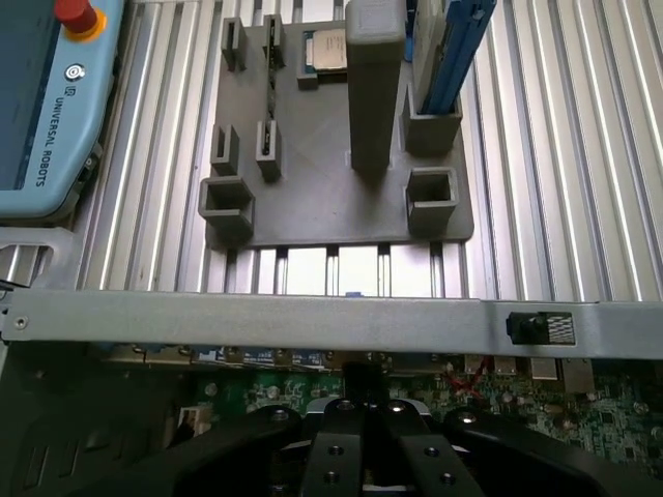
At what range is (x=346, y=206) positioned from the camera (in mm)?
319

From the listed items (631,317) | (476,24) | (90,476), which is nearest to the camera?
(631,317)

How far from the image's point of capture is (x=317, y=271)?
0.310 m

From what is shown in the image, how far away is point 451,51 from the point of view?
0.785ft

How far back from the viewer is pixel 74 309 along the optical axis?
13.2 centimetres

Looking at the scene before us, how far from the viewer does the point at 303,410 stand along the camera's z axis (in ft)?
0.855

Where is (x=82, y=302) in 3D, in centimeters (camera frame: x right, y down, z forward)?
(-8.1, 1.6, 13.2)

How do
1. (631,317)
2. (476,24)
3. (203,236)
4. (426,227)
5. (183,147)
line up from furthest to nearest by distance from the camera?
1. (183,147)
2. (203,236)
3. (426,227)
4. (476,24)
5. (631,317)

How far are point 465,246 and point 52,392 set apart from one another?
26.6 centimetres

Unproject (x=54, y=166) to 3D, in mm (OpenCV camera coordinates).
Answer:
(-219, -69, 319)

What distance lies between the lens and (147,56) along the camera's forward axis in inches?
15.48

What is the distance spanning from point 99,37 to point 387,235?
12.08 inches

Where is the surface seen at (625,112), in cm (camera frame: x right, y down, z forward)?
(24.7, -11.8, 33.8)

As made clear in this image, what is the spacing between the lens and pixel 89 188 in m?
0.347

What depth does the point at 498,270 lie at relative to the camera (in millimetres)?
302

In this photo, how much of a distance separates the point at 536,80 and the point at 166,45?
347mm

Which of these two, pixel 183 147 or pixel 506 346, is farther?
pixel 183 147

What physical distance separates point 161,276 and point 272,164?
4.86 inches

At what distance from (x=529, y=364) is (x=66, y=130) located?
38.1cm

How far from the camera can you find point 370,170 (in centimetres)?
32.8

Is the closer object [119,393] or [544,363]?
[119,393]

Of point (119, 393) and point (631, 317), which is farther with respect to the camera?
point (119, 393)

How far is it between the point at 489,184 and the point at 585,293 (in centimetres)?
10.7
